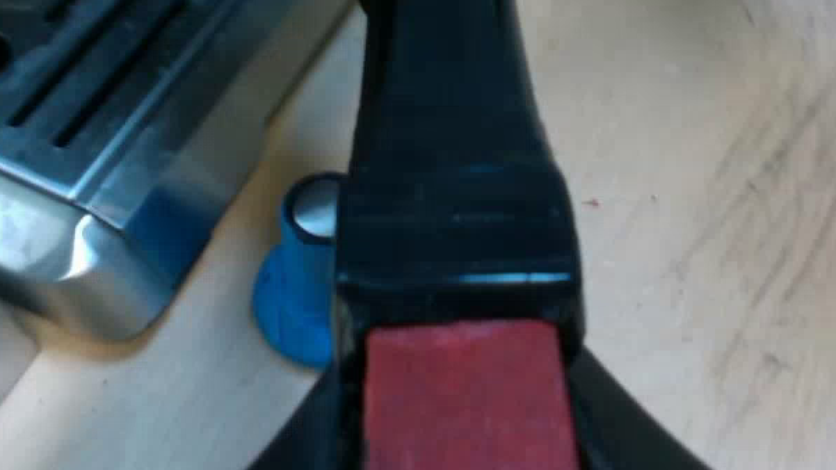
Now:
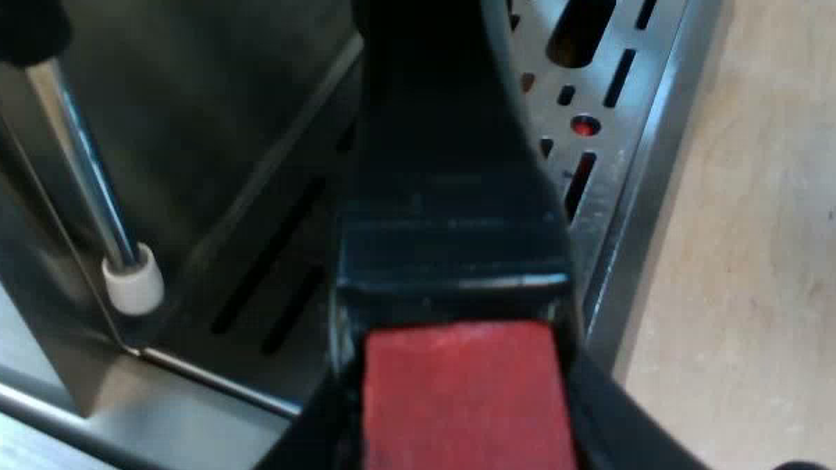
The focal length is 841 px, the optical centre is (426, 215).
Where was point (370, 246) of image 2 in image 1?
on the gripper
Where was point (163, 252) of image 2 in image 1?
out of view
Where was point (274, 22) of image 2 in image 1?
out of view
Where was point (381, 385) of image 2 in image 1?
moved
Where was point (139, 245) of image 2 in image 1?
out of view
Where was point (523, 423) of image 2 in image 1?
moved
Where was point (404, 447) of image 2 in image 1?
moved
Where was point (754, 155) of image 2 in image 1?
out of view
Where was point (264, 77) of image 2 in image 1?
out of view
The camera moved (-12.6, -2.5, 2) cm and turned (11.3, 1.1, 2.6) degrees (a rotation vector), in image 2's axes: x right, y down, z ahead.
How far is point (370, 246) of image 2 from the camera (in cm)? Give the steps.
Same point in image 1: it moves with the camera, so can't triangulate
Depth by eye ≈ 8.7 cm
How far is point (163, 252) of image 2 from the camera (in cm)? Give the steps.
Same point in image 1: out of view, so can't triangulate
Depth by eye ≈ 23.4 cm
